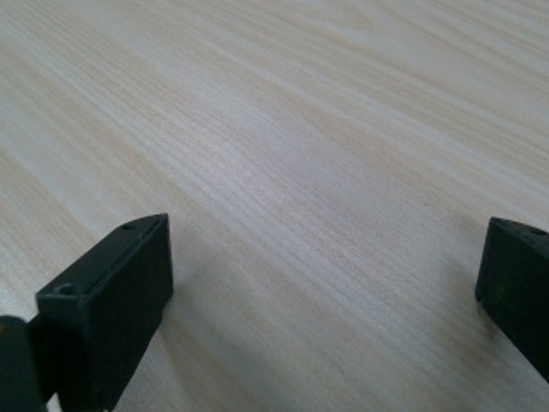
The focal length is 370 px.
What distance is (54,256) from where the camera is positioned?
0.356ft

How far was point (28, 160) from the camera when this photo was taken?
12.5cm

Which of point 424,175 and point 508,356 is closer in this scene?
point 508,356

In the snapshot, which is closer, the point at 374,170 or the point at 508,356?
the point at 508,356

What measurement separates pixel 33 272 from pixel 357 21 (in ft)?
0.49

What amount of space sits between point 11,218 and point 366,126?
0.382 feet

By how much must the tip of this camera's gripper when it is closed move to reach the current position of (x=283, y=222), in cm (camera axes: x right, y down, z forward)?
(-1.0, -0.2, 0.0)

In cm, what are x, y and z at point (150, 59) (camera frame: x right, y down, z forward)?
(-4.8, -5.7, 14.7)

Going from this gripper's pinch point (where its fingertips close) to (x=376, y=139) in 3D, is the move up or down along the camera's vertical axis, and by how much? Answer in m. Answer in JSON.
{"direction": "up", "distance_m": 0.029}

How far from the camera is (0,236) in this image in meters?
0.11

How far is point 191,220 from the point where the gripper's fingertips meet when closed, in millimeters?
38

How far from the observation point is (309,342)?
0.312ft

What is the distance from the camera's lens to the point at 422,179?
0.385 feet

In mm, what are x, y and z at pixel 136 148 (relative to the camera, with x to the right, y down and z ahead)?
(-46, -19, 126)

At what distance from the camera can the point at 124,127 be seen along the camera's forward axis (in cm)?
13.0

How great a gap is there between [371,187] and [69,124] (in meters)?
0.11

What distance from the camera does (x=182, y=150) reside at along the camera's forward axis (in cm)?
12.5

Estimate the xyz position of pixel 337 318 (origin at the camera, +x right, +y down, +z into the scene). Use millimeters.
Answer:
(17, 30, 98)

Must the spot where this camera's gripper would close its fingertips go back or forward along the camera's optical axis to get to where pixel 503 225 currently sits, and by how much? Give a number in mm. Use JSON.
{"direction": "back", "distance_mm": 35}

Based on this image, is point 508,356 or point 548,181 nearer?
point 508,356

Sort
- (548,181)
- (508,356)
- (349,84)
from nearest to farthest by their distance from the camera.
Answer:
1. (508,356)
2. (548,181)
3. (349,84)

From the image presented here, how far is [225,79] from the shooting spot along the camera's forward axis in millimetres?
140

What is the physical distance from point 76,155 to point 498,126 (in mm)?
144

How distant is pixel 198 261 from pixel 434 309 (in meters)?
0.07

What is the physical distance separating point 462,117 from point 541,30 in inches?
2.54

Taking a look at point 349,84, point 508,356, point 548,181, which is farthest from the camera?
point 349,84

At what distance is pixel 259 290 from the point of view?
0.10 meters
